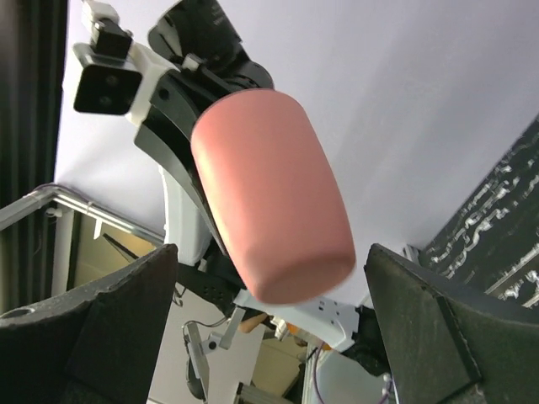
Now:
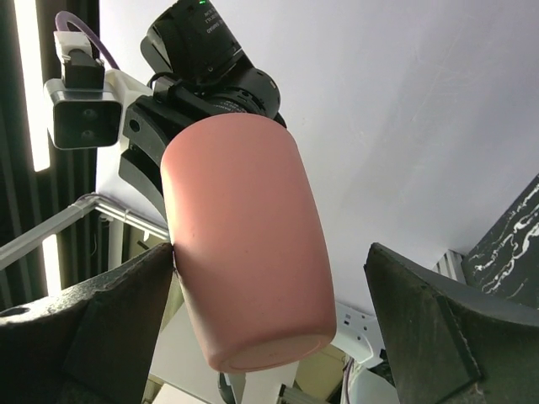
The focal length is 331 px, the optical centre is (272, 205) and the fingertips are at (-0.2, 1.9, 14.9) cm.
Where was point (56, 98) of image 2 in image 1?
[84, 61]
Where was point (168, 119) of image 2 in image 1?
[196, 92]
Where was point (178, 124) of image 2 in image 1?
[206, 98]
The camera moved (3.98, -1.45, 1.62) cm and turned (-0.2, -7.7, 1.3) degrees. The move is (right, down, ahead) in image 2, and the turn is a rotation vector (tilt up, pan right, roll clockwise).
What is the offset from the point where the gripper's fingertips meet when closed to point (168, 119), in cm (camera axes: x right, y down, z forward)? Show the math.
In image 1: (196, 92)
Lens distortion: small
With the camera's turn undone = (196, 92) rotated by (0.2, 7.7, -1.3) degrees = (239, 94)
Disparity in x = 239 − 168 = 71 px
Pixels from centre = 239 − 272 = -33 px
Depth = (focal length × move right − pixels from centre × move ahead) ÷ disparity = (331 × 3.98 − (-33) × 1.62) ÷ 71 = (1317.38 − (-53.46)) ÷ 71 = 1370.84 ÷ 71 = 19.3 cm
Right of the camera = (x − centre x) × depth ÷ focal length = (168 − 272) × 19.3 ÷ 331 = -6.1 cm
Down from the camera = (y − centre y) × depth ÷ focal length = (119 − 205) × 19.3 ÷ 331 = -5.0 cm
From the fingertips = (right, down, depth) − fingertips = (-6.1, -5.0, 19.3) − (-0.2, 1.9, 14.9) = (-5.9, -6.9, 4.4) cm
Is that point where the fingertips would close? no
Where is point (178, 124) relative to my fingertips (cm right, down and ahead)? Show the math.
In image 1: (206, 98)
Lens distortion: small
With the camera's turn undone = (206, 98) rotated by (0.2, 7.7, -1.3) degrees = (249, 100)
Disparity in x = 249 − 178 = 71 px
Pixels from centre = 249 − 272 = -23 px
Depth = (focal length × move right − pixels from centre × move ahead) ÷ disparity = (331 × 3.98 − (-23) × 1.62) ÷ 71 = (1317.38 − (-37.26)) ÷ 71 = 1354.64 ÷ 71 = 19.1 cm
Right of the camera = (x − centre x) × depth ÷ focal length = (178 − 272) × 19.1 ÷ 331 = -5.4 cm
Down from the camera = (y − centre y) × depth ÷ focal length = (124 − 205) × 19.1 ÷ 331 = -4.7 cm
From the fingertips = (right, down, depth) − fingertips = (-5.4, -4.7, 19.1) − (-0.2, 1.9, 14.9) = (-5.2, -6.6, 4.2) cm
Is that point where the fingertips would close? no
